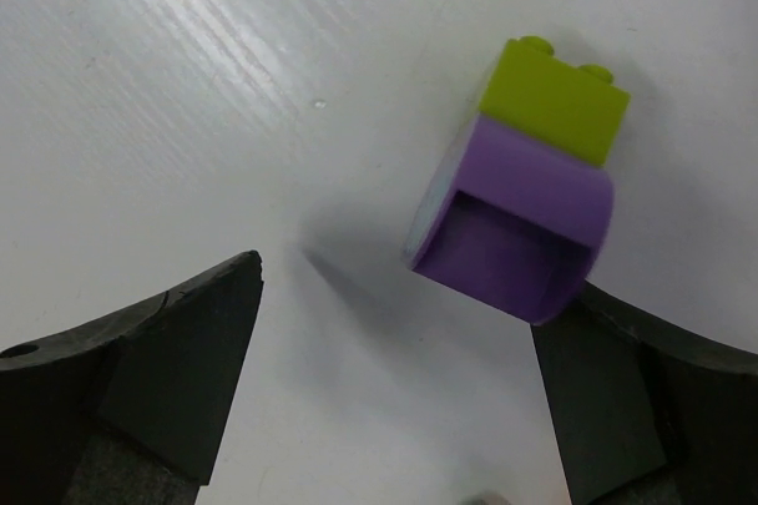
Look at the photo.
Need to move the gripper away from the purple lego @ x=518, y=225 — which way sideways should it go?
left

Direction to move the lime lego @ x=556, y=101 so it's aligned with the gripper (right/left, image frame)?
left

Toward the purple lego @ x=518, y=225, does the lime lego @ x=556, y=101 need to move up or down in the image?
down

